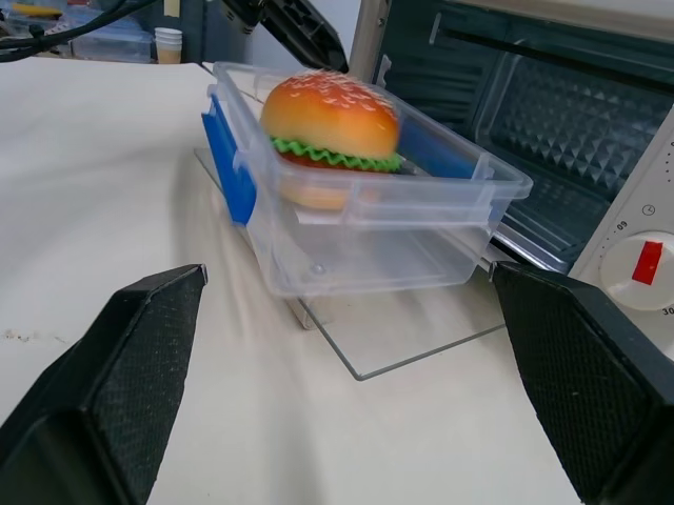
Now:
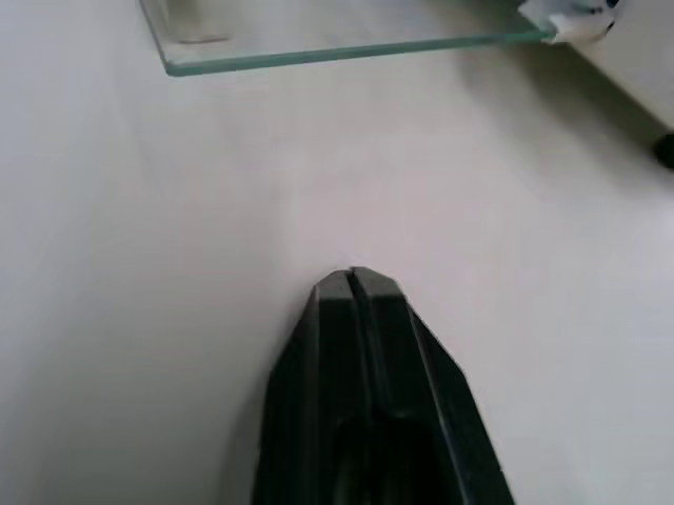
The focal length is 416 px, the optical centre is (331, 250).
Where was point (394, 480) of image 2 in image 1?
out of view
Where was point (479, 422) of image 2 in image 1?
on the gripper
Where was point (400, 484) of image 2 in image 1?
out of view
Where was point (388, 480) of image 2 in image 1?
out of view
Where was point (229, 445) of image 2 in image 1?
out of view
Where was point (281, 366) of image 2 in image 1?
on the gripper
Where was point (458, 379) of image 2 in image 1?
on the gripper
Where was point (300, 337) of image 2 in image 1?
on the gripper
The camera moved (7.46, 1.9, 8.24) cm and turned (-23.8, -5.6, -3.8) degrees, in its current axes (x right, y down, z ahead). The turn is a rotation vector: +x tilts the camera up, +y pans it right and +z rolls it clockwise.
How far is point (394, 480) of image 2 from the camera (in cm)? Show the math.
In image 1: out of view, so can't triangulate
Depth ≈ 6.1 cm
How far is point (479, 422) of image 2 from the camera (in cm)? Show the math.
In image 1: it moves with the camera, so can't triangulate
Depth ≈ 6.0 cm
